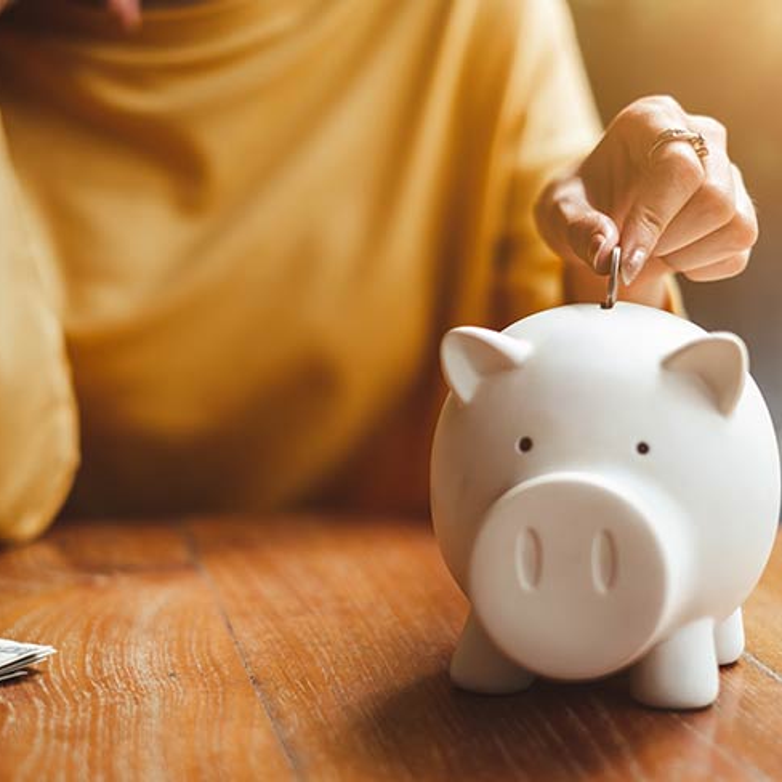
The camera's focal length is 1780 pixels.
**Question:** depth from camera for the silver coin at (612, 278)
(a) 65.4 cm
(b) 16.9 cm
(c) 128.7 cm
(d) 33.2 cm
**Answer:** (a)

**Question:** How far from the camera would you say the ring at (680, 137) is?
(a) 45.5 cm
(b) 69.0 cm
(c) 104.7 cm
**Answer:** (b)

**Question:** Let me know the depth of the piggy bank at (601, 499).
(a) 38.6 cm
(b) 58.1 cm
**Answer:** (b)

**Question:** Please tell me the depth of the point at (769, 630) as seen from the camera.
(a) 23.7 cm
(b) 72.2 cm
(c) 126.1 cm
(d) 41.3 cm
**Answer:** (b)

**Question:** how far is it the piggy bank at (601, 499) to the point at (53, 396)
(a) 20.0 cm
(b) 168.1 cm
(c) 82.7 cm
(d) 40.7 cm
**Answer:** (d)

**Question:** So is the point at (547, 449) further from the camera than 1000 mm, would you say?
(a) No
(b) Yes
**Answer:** (a)

